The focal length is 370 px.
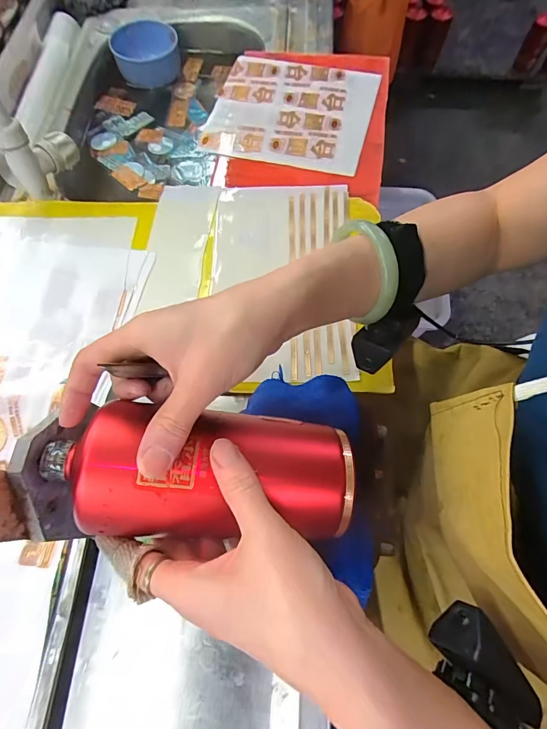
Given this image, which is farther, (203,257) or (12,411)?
(203,257)

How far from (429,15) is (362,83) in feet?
4.744

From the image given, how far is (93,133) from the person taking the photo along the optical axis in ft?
1.945

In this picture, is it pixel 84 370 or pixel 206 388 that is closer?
pixel 206 388

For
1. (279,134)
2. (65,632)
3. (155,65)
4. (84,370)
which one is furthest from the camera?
(155,65)

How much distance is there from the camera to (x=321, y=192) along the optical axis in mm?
448

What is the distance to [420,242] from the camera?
0.859 ft

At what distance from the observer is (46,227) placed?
0.451m

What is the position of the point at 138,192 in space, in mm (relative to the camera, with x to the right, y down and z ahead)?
(-202, -256, 550)

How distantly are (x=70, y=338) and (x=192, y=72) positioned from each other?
21.77 inches

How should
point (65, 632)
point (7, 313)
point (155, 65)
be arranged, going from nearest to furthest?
point (65, 632) < point (7, 313) < point (155, 65)

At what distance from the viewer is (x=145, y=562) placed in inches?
8.18

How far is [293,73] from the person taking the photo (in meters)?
0.547

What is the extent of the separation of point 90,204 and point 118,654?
1.544 ft

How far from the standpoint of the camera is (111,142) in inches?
23.00

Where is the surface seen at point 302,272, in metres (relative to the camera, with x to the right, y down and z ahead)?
(0.017, -0.055, 0.220)

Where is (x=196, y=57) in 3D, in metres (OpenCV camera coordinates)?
(-0.141, -0.562, 0.673)

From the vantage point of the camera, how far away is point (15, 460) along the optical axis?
223mm

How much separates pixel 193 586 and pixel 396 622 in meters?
0.297

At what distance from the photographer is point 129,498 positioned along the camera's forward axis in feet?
0.687

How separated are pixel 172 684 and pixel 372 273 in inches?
13.50

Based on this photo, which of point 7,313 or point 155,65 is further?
point 155,65

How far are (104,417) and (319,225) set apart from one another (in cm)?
32.4
